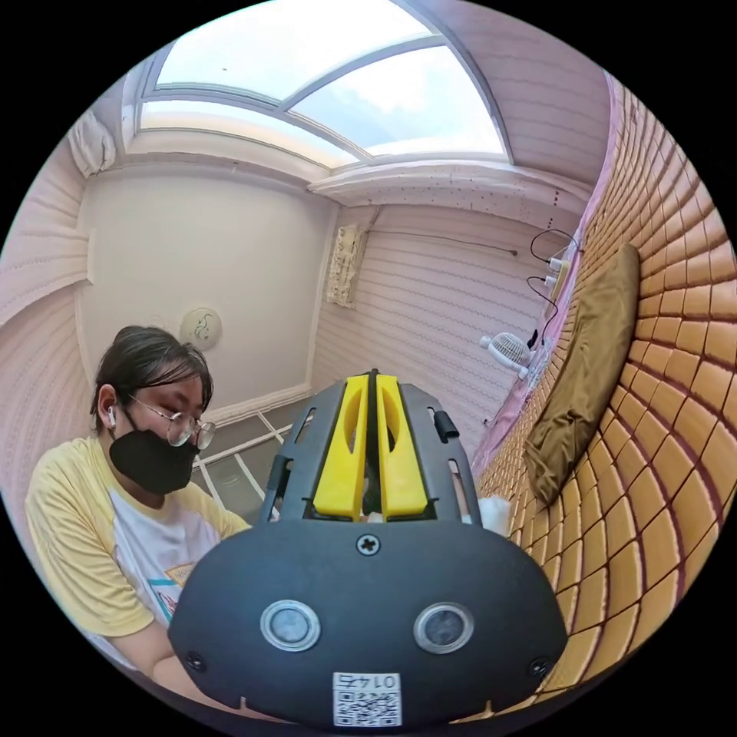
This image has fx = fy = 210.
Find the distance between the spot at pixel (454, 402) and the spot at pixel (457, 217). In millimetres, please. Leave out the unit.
1823

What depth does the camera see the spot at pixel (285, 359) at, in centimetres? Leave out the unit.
295.7

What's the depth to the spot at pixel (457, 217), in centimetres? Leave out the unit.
160.3

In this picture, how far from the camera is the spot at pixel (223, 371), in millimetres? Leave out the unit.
2325

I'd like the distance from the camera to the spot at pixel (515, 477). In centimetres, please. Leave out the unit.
36.4

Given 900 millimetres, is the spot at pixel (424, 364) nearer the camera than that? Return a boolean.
False

